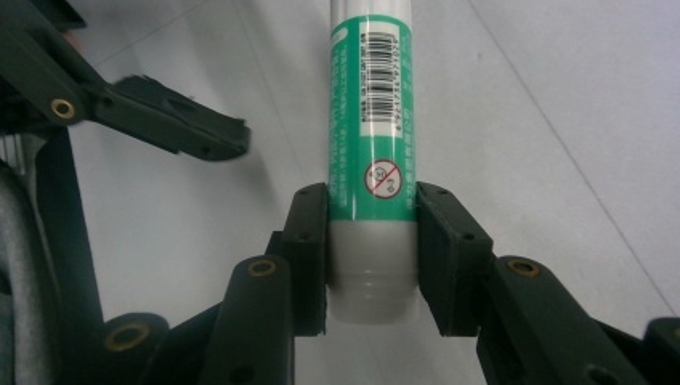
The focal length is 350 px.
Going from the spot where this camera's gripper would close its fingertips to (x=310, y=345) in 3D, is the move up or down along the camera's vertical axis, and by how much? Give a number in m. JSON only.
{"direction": "down", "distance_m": 0.049}

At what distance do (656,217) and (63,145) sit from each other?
1.177ft

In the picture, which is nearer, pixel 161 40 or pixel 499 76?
pixel 499 76

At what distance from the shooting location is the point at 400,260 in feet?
0.244

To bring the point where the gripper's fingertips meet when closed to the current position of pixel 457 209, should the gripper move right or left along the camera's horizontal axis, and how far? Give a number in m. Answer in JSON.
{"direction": "right", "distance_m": 0.018}

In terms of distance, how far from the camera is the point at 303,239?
0.224 ft

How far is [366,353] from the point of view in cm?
12.2

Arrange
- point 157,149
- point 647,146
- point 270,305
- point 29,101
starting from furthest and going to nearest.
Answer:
point 157,149
point 647,146
point 29,101
point 270,305

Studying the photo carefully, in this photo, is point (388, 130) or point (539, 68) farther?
point (539, 68)

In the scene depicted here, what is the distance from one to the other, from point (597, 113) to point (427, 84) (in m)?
0.059

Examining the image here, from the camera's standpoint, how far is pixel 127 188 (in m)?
0.159

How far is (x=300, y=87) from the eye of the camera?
5.84 inches

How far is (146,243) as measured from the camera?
15.2cm

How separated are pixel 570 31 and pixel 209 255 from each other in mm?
164

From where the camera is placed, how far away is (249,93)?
154mm

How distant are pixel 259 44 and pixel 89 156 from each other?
3.90 inches

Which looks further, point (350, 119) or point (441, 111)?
point (441, 111)

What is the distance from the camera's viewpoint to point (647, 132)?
0.115 meters

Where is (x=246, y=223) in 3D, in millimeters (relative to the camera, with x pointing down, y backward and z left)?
(13, -142, 38)

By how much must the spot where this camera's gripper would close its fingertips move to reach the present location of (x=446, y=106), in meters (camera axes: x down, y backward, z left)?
(-0.039, -0.020, -0.032)

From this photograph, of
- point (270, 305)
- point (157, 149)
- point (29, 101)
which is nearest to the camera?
point (270, 305)

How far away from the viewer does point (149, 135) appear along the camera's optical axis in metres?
0.093

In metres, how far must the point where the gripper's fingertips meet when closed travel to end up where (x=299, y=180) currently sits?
0.039

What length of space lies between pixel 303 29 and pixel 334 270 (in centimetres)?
11.9

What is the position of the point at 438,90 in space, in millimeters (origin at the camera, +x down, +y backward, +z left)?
(-39, -135, -38)

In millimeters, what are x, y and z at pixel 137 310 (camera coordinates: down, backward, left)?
(50, -147, 86)

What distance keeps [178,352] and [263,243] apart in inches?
3.11
